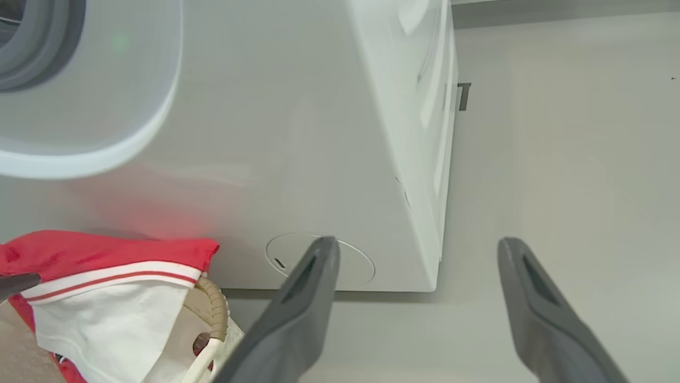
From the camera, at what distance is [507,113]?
0.660m

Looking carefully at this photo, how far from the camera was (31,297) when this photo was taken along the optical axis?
360mm

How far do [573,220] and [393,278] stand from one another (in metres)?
0.269

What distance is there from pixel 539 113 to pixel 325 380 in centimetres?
51.3

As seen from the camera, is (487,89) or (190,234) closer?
(190,234)

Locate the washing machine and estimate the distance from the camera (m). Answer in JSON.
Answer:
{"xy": [335, 122], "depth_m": 0.261}

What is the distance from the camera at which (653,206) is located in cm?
43.2

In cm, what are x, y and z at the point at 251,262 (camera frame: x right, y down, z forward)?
(-8.1, 6.5, 37.4)

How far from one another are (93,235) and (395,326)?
0.304m

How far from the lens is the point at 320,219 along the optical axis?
319 millimetres

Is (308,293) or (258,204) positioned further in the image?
(258,204)

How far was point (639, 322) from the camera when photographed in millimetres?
339

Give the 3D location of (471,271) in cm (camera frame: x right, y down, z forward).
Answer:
(15.3, 9.4, 45.8)

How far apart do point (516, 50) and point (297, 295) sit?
0.844 m

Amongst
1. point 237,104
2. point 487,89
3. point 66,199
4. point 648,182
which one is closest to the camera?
point 237,104

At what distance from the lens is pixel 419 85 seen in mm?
375

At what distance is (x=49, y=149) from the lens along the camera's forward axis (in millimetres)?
357

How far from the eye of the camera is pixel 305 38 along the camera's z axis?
0.233 meters
